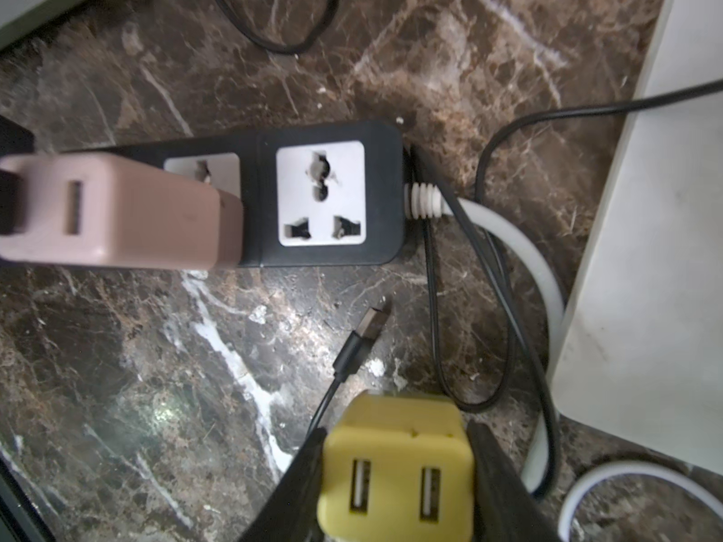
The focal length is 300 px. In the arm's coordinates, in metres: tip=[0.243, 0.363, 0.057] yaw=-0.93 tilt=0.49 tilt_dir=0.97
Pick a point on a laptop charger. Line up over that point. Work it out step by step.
Laptop charger: at (396, 469)
Where the gripper would land: (399, 443)
Error right in the image ≈ 0.002 m
Error up in the image ≈ 0.002 m
Image right, in the arm's axes = (cos(yaw), sin(yaw)) = (cos(-0.93), sin(-0.93)) = (0.598, -0.802)
Image up, in the arm's axes = (-sin(yaw), cos(yaw)) = (0.802, 0.598)
Move = error right · image right + error up · image up = 0.002 · (0.598, -0.802) + 0.002 · (0.802, 0.598) = (0.003, 0.000) m
Target = tip + move = (0.243, 0.363) + (0.003, 0.000) = (0.246, 0.363) m
Length of the move = √(0.003² + 0.000²) = 0.003 m
Lined up before the move (within 0.02 m)? 0.003 < 0.02, so yes
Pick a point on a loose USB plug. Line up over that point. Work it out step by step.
Loose USB plug: at (372, 323)
Where the gripper would land: (399, 443)
Error right in the image ≈ -0.018 m
Error up in the image ≈ 0.030 m
Image right, in the arm's axes = (cos(yaw), sin(yaw)) = (cos(-0.93), sin(-0.93)) = (0.598, -0.802)
Image up, in the arm's axes = (-sin(yaw), cos(yaw)) = (0.802, 0.598)
Move = error right · image right + error up · image up = -0.018 · (0.598, -0.802) + 0.030 · (0.802, 0.598) = (0.013, 0.032) m
Target = tip + move = (0.243, 0.363) + (0.013, 0.032) = (0.256, 0.395) m
Length of the move = √(0.013² + 0.032²) = 0.035 m
Lined up before the move (within 0.02 m)? 0.035 ≥ 0.02, so no
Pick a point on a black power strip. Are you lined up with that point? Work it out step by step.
Black power strip: at (387, 140)
Where the gripper would land: (399, 443)
Error right in the image ≈ -0.007 m
Error up in the image ≈ 0.093 m
Image right, in the arm's axes = (cos(yaw), sin(yaw)) = (cos(-0.93), sin(-0.93)) = (0.598, -0.802)
Image up, in the arm's axes = (-sin(yaw), cos(yaw)) = (0.802, 0.598)
Move = error right · image right + error up · image up = -0.007 · (0.598, -0.802) + 0.093 · (0.802, 0.598) = (0.070, 0.061) m
Target = tip + move = (0.243, 0.363) + (0.070, 0.061) = (0.313, 0.424) m
Length of the move = √(0.070² + 0.061²) = 0.093 m
Lined up (within 0.02 m)? 0.093 ≥ 0.02, so no
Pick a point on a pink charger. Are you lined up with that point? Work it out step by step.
Pink charger: at (121, 211)
Where the gripper would land: (399, 443)
Error right in the image ≈ -0.064 m
Error up in the image ≈ 0.064 m
Image right, in the arm's axes = (cos(yaw), sin(yaw)) = (cos(-0.93), sin(-0.93)) = (0.598, -0.802)
Image up, in the arm's axes = (-sin(yaw), cos(yaw)) = (0.802, 0.598)
Move = error right · image right + error up · image up = -0.064 · (0.598, -0.802) + 0.064 · (0.802, 0.598) = (0.013, 0.090) m
Target = tip + move = (0.243, 0.363) + (0.013, 0.090) = (0.256, 0.453) m
Length of the move = √(0.013² + 0.090²) = 0.091 m
Lined up (within 0.02 m)? 0.091 ≥ 0.02, so no
